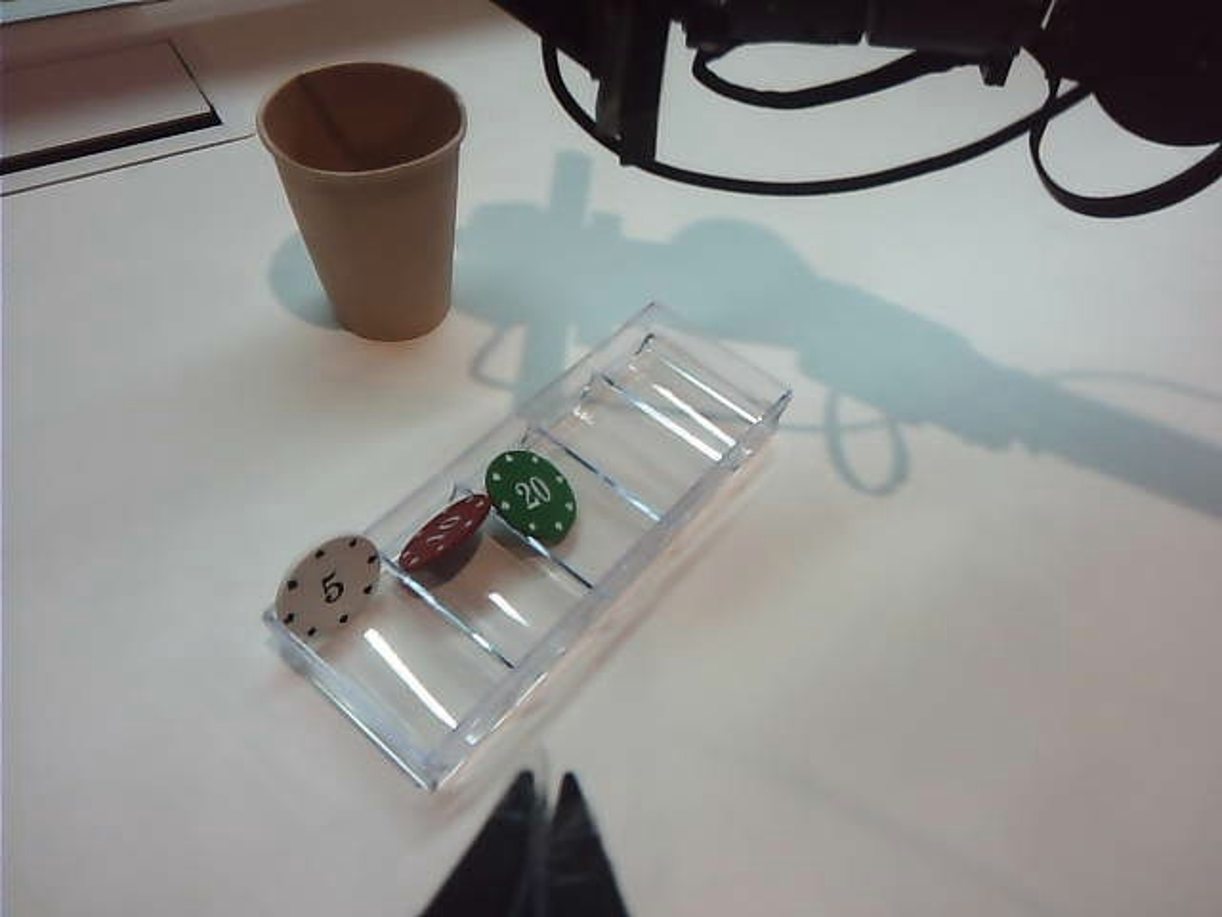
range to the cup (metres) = 0.311
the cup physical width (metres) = 0.068
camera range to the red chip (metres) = 0.298
